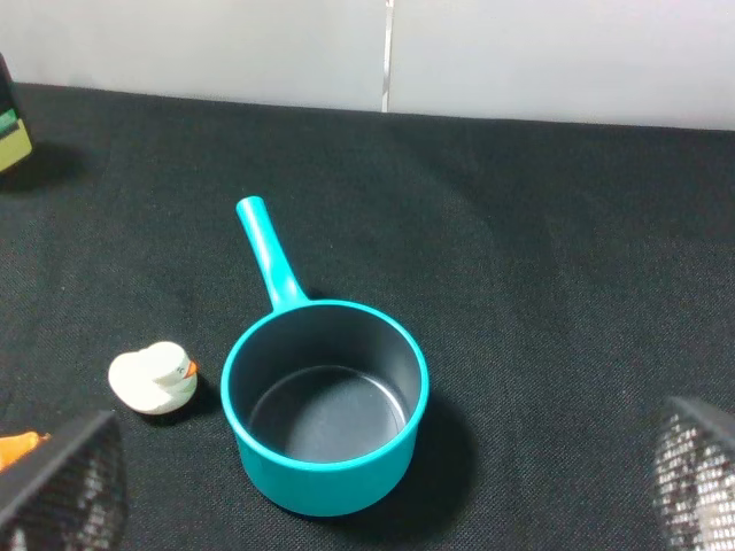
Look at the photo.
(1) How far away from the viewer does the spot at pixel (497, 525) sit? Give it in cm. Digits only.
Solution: 38.6
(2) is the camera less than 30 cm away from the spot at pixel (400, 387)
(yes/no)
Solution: No
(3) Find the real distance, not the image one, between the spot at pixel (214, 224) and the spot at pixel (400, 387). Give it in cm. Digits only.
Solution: 21.4
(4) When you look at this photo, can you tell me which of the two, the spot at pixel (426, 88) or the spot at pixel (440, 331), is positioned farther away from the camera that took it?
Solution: spot at pixel (426, 88)
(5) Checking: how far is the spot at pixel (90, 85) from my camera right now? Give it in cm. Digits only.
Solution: 67.7
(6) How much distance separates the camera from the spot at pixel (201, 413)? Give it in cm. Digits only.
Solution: 42.7
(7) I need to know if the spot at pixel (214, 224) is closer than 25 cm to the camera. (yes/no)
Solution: No
